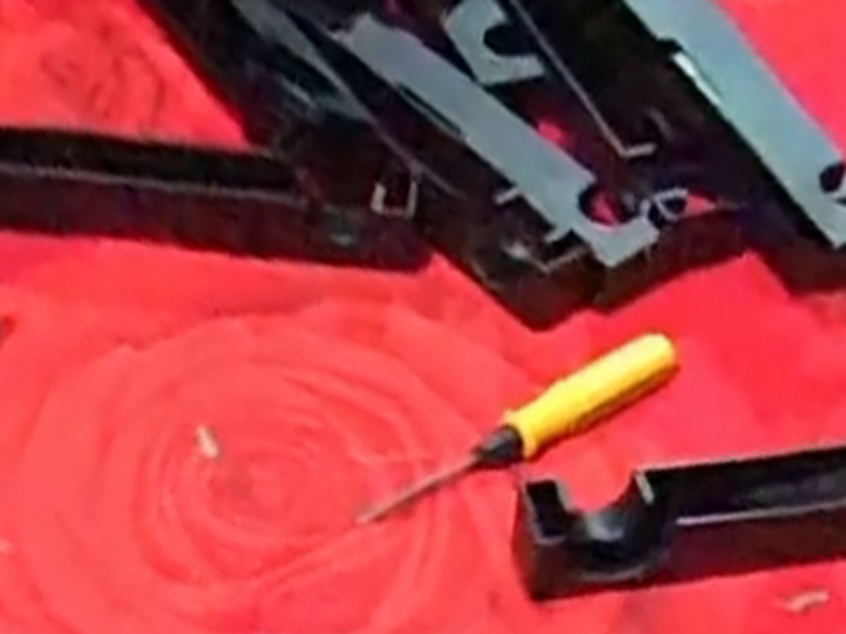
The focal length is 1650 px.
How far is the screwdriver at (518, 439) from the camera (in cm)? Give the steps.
Opposite edges: (360, 524), (675, 344)
Real size across the line of sight ≈ 11.3 cm
Size in pixels = √((675 − 360)² + (524 − 344)²) = 363 px
Depth = focal length × real size ÷ size in pixels = 1650 × 11.3 ÷ 363 = 51.4 cm
